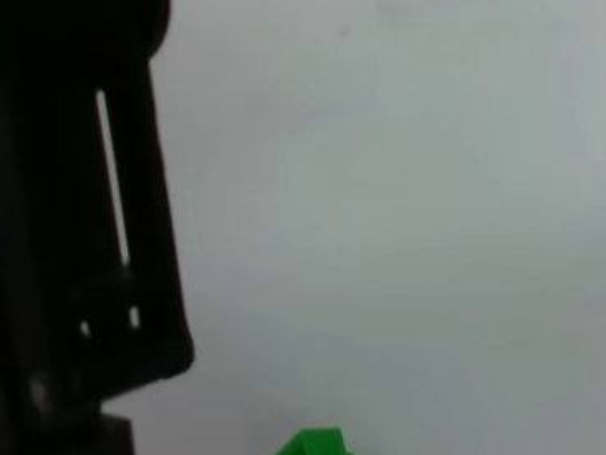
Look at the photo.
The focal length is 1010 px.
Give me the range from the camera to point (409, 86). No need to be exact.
roughly 25 centimetres
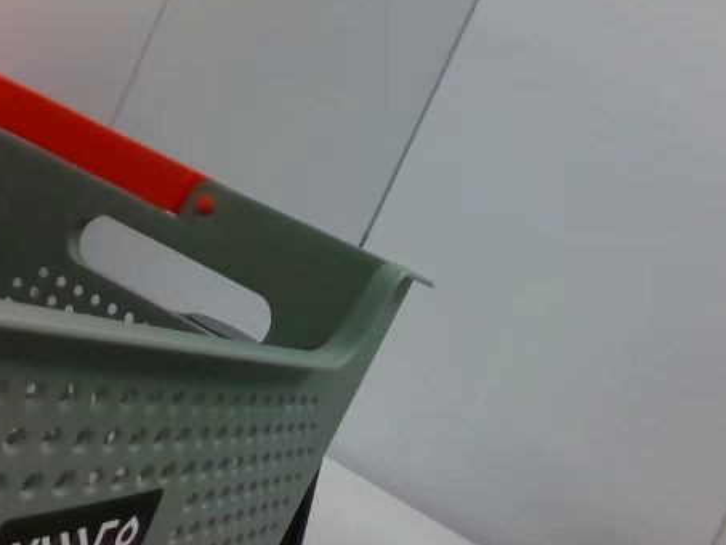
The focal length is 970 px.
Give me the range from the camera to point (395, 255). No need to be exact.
roughly 89 centimetres
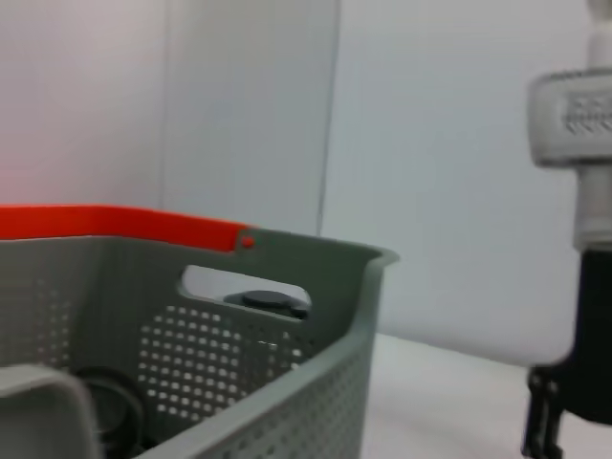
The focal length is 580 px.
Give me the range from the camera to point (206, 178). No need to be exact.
roughly 93 centimetres
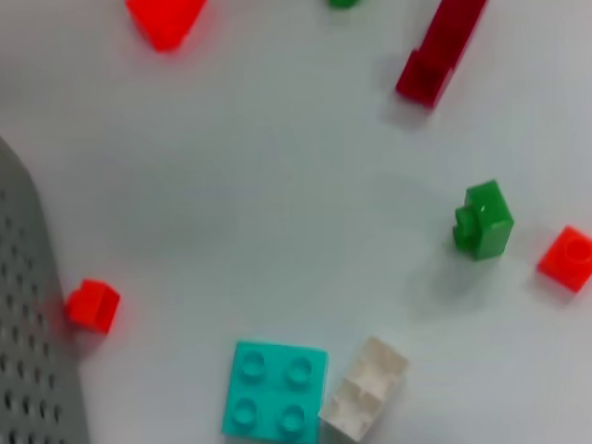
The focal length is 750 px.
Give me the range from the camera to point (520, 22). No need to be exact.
roughly 29 centimetres
